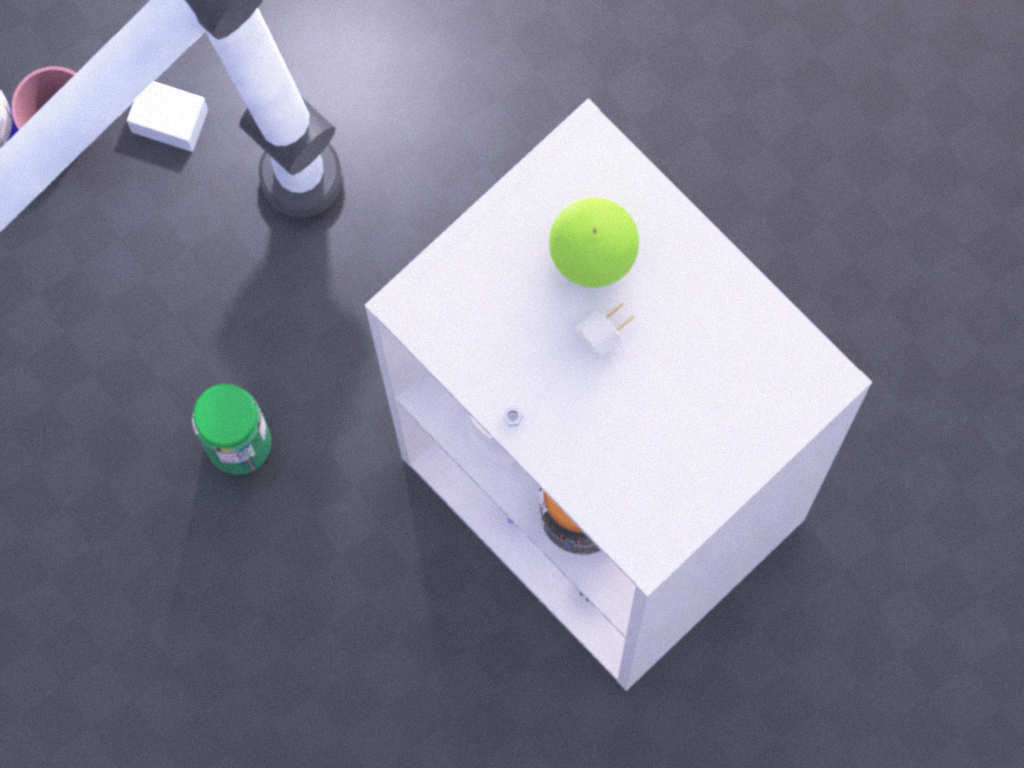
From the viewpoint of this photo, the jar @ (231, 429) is 2.9 m away.
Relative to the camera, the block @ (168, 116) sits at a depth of 3.1 m.
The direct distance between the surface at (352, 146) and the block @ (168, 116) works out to 0.2 m.
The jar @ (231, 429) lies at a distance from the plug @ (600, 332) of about 0.6 m.
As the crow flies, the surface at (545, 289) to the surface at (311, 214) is 0.7 m.
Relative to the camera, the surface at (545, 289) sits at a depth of 2.4 m.
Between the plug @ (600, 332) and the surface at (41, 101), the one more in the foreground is the plug @ (600, 332).
